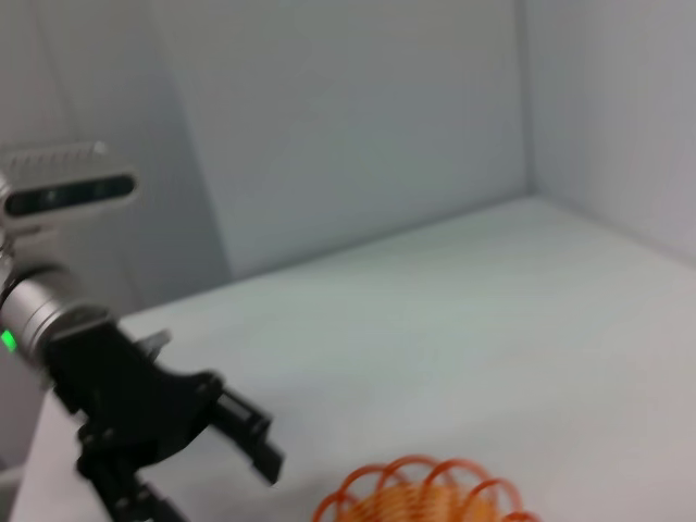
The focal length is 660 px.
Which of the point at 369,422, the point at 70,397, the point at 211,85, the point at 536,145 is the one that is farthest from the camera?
the point at 536,145

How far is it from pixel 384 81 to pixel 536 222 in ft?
0.797

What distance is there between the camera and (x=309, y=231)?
81.5cm

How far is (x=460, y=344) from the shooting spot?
1.853ft

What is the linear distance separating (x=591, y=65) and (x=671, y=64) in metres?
0.115

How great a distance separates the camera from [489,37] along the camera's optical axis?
777mm

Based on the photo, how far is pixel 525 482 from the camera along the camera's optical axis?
40.8 cm

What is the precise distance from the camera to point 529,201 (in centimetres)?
83.8

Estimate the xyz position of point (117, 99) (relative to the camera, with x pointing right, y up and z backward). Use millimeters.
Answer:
(-321, 221, -900)

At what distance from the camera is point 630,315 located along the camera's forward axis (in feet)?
1.810

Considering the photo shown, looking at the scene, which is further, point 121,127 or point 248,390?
point 121,127

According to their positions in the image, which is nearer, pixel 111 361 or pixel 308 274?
pixel 111 361

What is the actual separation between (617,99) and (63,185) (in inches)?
19.98

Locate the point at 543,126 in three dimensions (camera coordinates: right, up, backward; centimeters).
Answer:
(22.5, 16.3, -79.2)

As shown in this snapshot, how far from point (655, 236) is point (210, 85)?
19.29 inches

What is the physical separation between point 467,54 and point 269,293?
0.363 m

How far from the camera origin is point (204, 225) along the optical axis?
3.282ft

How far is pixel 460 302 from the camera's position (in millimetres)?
631

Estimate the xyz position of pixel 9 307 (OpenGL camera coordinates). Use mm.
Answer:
(-218, -28, -419)

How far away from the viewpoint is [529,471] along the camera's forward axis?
415 millimetres

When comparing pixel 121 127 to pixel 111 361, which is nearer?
pixel 111 361

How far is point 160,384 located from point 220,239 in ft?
1.578

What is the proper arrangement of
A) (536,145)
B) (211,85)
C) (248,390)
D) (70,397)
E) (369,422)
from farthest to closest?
1. (536,145)
2. (211,85)
3. (248,390)
4. (369,422)
5. (70,397)
